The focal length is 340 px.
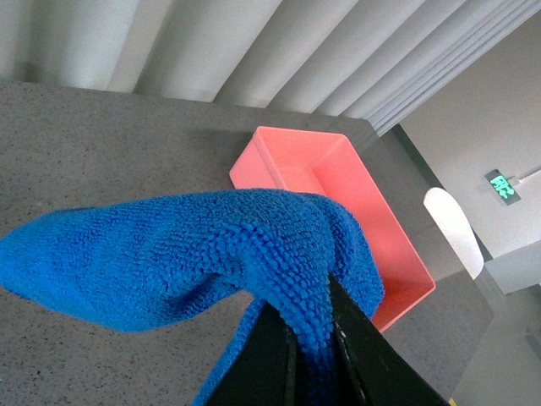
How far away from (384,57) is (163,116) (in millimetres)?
569

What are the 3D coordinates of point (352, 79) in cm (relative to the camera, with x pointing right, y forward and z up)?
(21.1, 85.6, 32.7)

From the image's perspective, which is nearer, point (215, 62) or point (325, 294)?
point (325, 294)

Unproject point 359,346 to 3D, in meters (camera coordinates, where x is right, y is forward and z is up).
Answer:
(0.018, 0.067, -0.027)

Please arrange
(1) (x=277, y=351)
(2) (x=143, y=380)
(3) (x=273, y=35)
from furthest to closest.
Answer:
(3) (x=273, y=35) → (2) (x=143, y=380) → (1) (x=277, y=351)

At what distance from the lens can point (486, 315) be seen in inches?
34.16

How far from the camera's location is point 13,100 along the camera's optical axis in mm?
404

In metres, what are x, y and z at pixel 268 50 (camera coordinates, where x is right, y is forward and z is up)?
(-0.003, 0.614, 0.288)

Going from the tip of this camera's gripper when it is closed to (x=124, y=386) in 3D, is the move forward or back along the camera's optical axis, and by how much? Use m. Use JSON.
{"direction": "forward", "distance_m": 0.215}

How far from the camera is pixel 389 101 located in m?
1.047

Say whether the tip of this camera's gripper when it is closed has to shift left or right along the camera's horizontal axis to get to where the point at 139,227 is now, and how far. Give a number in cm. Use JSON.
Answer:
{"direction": "left", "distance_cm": 5.3}

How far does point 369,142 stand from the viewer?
102.0 cm

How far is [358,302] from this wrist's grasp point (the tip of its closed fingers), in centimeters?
2.7

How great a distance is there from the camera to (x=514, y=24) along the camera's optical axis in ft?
3.016

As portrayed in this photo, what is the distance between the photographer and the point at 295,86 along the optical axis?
2.581 ft

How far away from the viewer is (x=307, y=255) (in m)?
0.084

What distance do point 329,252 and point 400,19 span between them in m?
0.733

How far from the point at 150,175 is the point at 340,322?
0.438 meters

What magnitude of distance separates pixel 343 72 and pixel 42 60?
568 mm

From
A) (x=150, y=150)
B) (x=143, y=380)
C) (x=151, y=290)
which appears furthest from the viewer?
(x=150, y=150)

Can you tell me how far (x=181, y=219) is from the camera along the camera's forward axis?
0.339 ft

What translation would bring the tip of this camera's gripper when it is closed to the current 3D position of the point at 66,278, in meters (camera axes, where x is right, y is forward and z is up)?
(-0.085, 0.023, -0.005)

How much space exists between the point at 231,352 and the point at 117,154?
42.5cm

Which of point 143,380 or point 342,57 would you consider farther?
point 342,57

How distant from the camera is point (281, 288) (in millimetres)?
75

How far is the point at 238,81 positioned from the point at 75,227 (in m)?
0.590
